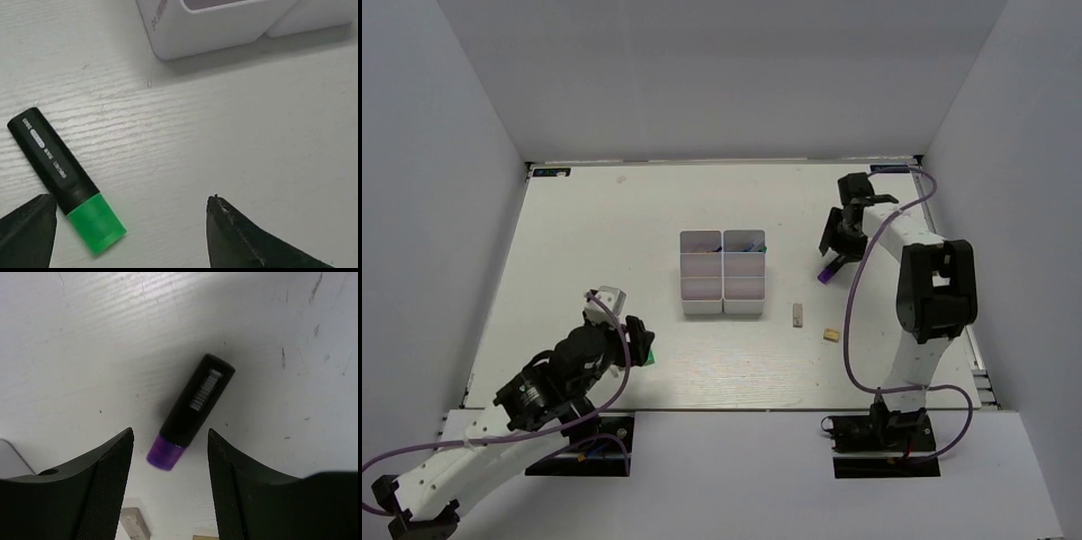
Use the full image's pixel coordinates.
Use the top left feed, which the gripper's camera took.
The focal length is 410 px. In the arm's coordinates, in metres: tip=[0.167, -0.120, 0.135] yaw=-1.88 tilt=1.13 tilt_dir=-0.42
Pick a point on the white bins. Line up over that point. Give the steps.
White bins: at (157, 1)
Spot straight below the gripper: (94, 225)
Gap right in the picture: about 0.033 m
Gap up in the picture: about 0.145 m
Picture right, in the arm's axes = (cos(yaw), sin(yaw)) = (cos(-1.88), sin(-1.88)) = (-0.304, -0.953)
Picture up, in the arm's axes = (-sin(yaw), cos(yaw)) = (0.953, -0.304)
Move = gap right * picture right + gap up * picture up = 0.033 * (-0.304, -0.953) + 0.145 * (0.953, -0.304) = (0.128, -0.076) m
Goal = tip + move = (0.167, -0.120) + (0.128, -0.076) = (0.295, -0.196) m
Distance to move = sqrt(0.128^2 + (-0.076)^2) = 0.149 m
Lined up already (within 0.02 m)? 0.149 >= 0.02, so no
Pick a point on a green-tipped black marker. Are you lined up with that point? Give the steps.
Green-tipped black marker: at (66, 179)
Spot straight below the gripper: (94, 225)
Gap right in the picture: about -0.019 m
Gap up in the picture: about 0.030 m
Picture right, in the arm's axes = (cos(yaw), sin(yaw)) = (cos(-1.88), sin(-1.88)) = (-0.304, -0.953)
Picture up, in the arm's axes = (-sin(yaw), cos(yaw)) = (0.953, -0.304)
Move = gap right * picture right + gap up * picture up = -0.019 * (-0.304, -0.953) + 0.030 * (0.953, -0.304) = (0.034, 0.009) m
Goal = tip + move = (0.167, -0.120) + (0.034, 0.009) = (0.201, -0.111) m
Distance to move = sqrt(0.034^2 + 0.009^2) = 0.035 m
Lined up (within 0.02 m)? 0.035 >= 0.02, so no
